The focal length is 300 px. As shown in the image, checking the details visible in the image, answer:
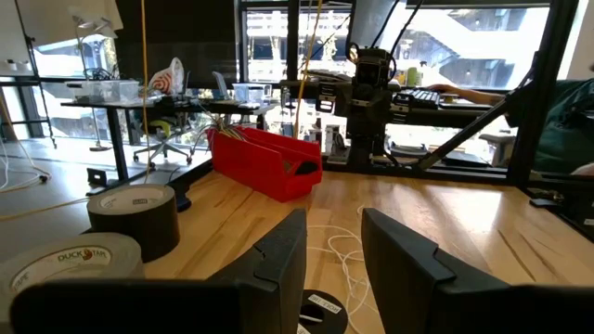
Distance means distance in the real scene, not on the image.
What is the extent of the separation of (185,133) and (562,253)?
338.9cm

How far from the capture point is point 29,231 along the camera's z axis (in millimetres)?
1896

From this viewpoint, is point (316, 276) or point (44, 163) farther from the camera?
point (44, 163)

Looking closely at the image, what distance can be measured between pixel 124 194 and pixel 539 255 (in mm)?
618

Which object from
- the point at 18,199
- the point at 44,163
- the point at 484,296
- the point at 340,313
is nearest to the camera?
the point at 484,296

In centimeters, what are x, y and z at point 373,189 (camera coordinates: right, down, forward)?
(16.3, 4.4, 66.6)

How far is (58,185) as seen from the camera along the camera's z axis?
2.681 m

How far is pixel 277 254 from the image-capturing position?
6.9cm

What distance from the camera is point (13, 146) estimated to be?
11.322 feet

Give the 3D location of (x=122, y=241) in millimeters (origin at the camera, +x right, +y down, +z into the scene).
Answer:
(-206, 84, 347)

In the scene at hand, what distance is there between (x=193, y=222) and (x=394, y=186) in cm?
45.0

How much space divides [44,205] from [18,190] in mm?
537

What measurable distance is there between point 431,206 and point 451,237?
0.119m

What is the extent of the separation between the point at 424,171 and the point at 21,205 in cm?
287.8

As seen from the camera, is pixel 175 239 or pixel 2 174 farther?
pixel 2 174

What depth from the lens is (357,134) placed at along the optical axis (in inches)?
29.54

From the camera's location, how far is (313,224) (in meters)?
0.497

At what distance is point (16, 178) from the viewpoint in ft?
9.212

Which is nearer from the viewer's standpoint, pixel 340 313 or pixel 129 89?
pixel 340 313

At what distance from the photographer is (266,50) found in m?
3.044

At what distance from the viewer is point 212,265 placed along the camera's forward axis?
387 millimetres

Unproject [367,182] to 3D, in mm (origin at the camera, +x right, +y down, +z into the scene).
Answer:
(159, 29, 710)

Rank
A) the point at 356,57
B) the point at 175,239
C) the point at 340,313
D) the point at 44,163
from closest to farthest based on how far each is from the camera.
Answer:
the point at 340,313, the point at 175,239, the point at 356,57, the point at 44,163
